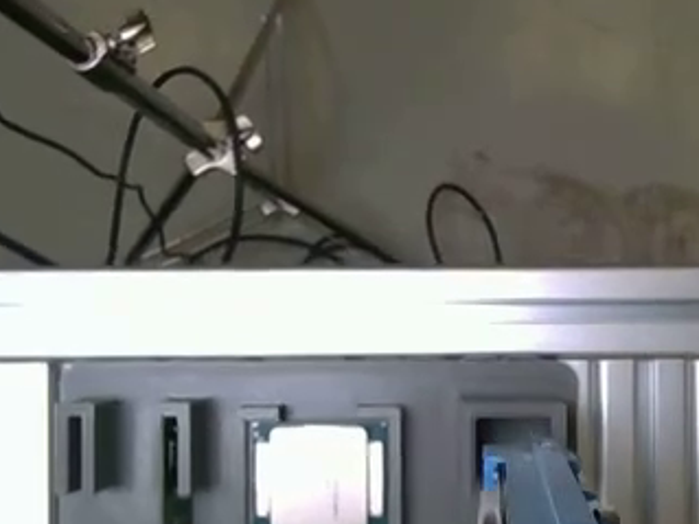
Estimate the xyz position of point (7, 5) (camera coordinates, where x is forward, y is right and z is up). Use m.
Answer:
(0.474, -0.170, 0.128)

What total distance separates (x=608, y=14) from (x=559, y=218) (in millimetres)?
297

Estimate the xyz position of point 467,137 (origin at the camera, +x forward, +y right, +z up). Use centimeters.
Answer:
(119.9, 16.6, 17.2)

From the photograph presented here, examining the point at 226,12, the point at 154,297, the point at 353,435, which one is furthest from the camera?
the point at 226,12

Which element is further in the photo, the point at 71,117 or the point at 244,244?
the point at 71,117

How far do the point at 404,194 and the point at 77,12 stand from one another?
0.516 metres

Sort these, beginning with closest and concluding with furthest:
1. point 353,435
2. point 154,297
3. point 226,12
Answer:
point 353,435, point 154,297, point 226,12

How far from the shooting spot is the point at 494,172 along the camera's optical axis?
1191mm

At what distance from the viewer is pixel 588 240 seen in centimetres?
116.9

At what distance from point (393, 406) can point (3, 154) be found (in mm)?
1068

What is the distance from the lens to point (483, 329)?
352 millimetres

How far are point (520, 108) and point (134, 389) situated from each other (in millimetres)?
936

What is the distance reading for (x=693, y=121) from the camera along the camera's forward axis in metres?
1.169

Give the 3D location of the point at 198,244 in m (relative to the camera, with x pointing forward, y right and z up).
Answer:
(1.123, -0.185, 0.020)

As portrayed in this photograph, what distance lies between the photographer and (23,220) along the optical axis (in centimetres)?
125.9

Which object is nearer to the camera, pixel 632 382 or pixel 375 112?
pixel 632 382

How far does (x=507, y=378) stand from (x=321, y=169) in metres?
0.895

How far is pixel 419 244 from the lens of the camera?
1.189 m

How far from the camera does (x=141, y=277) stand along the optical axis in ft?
1.214

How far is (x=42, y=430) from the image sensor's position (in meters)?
0.370

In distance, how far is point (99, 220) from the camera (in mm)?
1245

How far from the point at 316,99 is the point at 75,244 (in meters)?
0.384

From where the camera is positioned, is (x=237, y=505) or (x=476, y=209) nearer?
(x=237, y=505)
